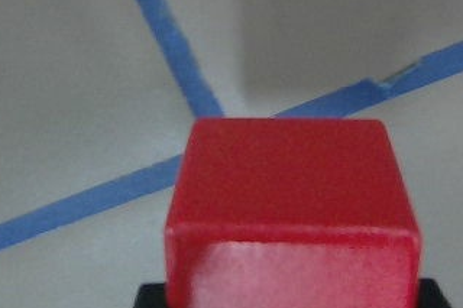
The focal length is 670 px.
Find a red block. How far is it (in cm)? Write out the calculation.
Location: (292, 234)
Endpoints: (166, 266), (416, 269)
Size in the image = sqrt((416 - 166)^2 + (269 - 266)^2) = 250 px
Real size: about 4.8 cm
Depth = focal length * real size / size in the image = 670 * 4.8 / 250 = 12.9 cm
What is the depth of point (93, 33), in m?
0.22
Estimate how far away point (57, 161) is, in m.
0.24
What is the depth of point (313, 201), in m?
0.14
